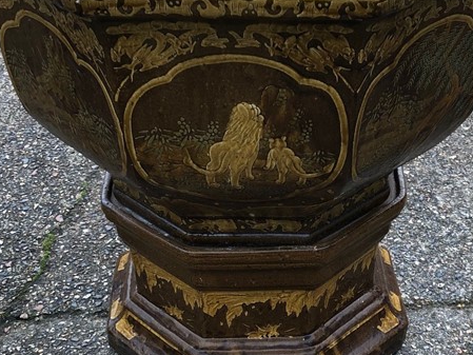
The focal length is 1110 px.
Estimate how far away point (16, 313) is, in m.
1.94
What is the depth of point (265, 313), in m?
1.74
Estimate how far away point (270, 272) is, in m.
1.67
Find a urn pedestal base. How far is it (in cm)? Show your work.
Location: (258, 312)
Edge pixels: (111, 314), (403, 310)
Apparent size = √((403 − 111)² + (314 − 310)²) = 292 px
Physical size ≈ 46.3 cm
Depth = focal length × physical size ÷ apparent size = 1110 × 46.3 ÷ 292 = 176.0 cm
